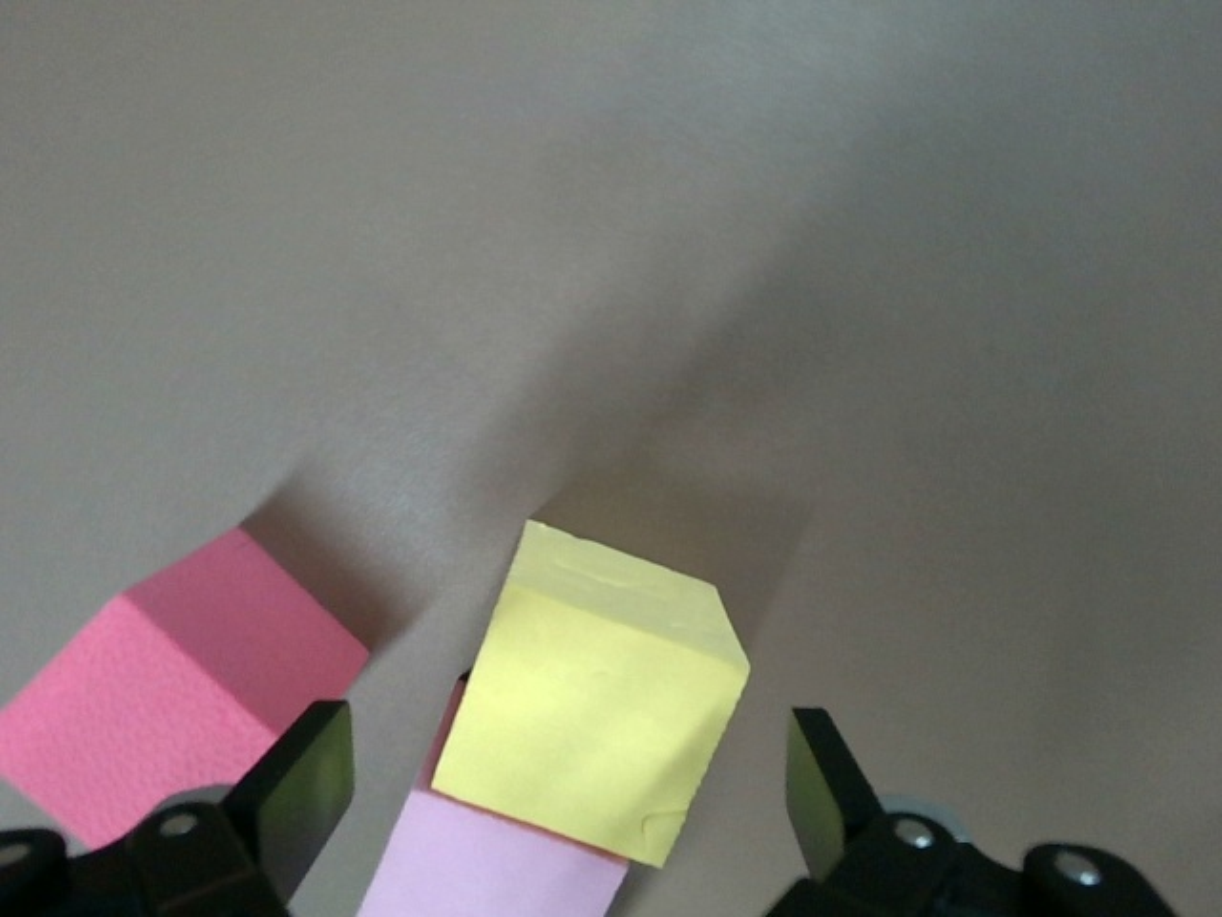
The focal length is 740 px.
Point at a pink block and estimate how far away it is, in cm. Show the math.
Position in the image: (455, 860)
Opposite edges: (407, 798), (615, 890)
Apparent size = √((615 - 407)² + (890 - 798)²) = 227 px
Actual size ≈ 5.9 cm
Depth = focal length · actual size / apparent size = 740 · 5.9 / 227 = 19.2 cm
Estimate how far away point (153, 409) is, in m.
0.23
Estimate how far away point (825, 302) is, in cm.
22.3
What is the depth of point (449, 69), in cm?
21.0
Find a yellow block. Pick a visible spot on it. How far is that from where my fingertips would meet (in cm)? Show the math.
Where the fingertips would meet: pixel (570, 746), depth ≈ 16.4 cm
Yellow block: pixel (608, 677), depth ≈ 18.0 cm
Ahead = object depth - fingertip depth = 18.0 - 16.4 = 1.6 cm
Right of the fingertips ≈ 0.8 cm
Down from the fingertips ≈ -1.1 cm
Distance = √(ahead² + right² + down²) = √(1.6² + 0.8² + (-1.1)²) = 2.1 cm
